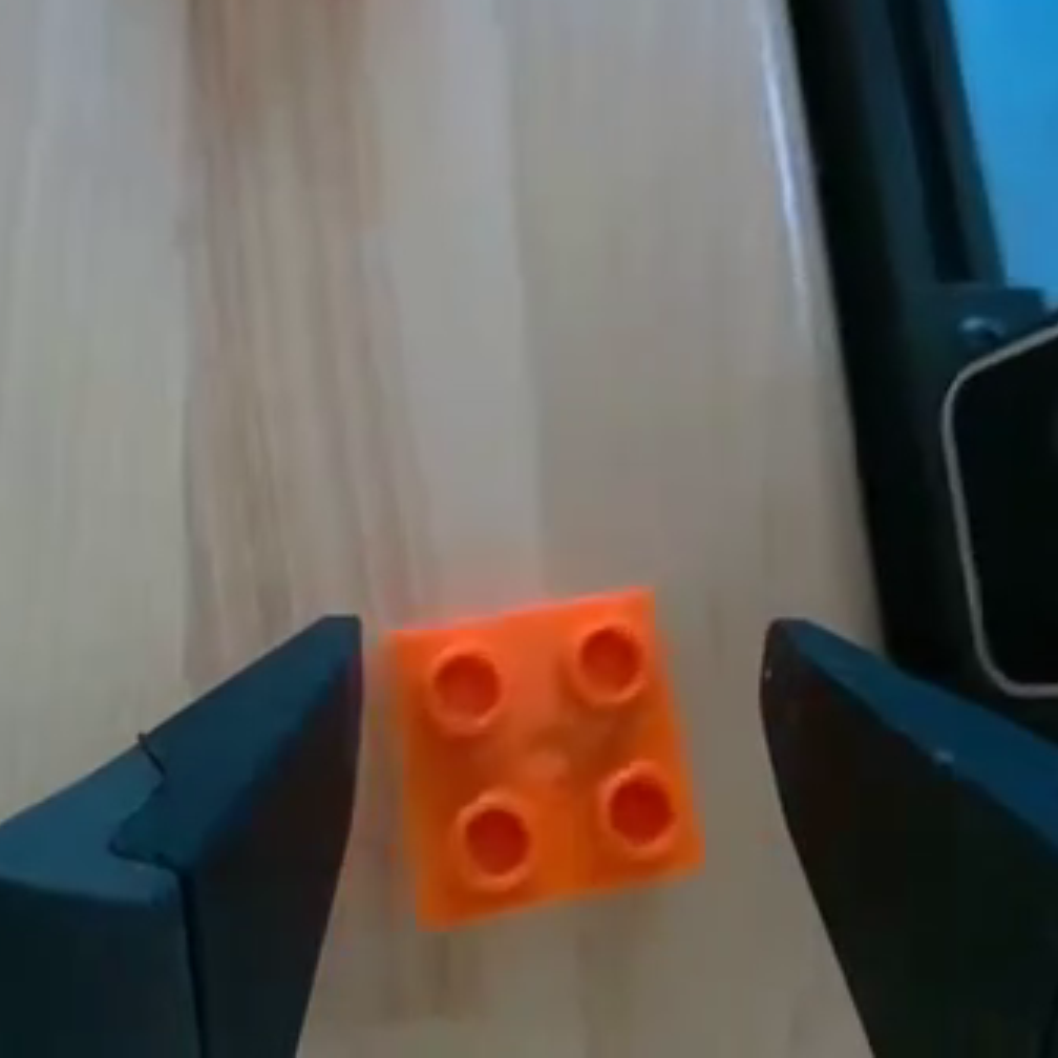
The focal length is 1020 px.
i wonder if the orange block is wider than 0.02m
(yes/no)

yes

